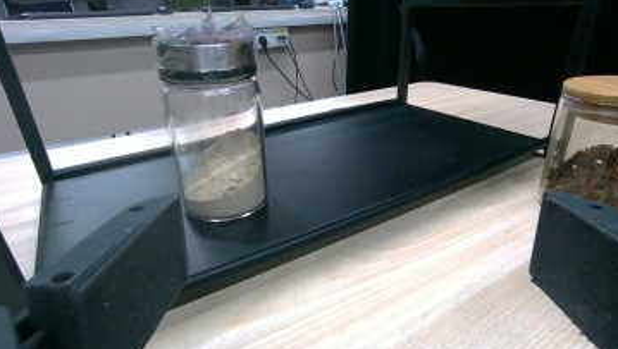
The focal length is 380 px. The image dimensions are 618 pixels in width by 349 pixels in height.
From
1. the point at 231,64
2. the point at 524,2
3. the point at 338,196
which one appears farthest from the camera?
the point at 524,2

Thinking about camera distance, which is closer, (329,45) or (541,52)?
(541,52)

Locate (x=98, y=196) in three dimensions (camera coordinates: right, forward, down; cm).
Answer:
(-15.2, 27.8, 1.6)

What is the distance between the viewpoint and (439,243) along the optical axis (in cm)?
22.4

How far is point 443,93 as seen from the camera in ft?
1.88

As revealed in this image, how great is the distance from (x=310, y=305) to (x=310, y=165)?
0.15 meters

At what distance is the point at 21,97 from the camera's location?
280 millimetres

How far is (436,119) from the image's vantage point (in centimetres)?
41.8

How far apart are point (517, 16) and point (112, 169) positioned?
104.2 cm

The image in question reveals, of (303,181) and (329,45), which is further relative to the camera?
(329,45)

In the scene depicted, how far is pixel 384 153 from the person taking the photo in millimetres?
333

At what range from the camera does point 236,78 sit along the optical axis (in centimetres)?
20.9

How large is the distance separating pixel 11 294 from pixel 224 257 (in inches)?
3.63

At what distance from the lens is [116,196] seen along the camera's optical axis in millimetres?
277

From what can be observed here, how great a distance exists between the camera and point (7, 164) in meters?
0.38

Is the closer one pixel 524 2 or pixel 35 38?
pixel 524 2

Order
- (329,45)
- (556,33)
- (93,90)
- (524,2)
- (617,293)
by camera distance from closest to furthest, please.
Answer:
(617,293) < (524,2) < (556,33) < (93,90) < (329,45)

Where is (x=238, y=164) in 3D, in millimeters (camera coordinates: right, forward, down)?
(-42, 228, -6)

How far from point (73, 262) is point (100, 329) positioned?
0.43 inches

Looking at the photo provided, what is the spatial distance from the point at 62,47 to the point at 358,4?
1.07m

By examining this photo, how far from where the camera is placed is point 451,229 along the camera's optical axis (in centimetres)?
23.6

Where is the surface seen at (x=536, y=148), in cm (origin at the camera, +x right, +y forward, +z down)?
(20.0, 31.7, -2.3)

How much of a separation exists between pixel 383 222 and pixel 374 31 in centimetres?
137.0
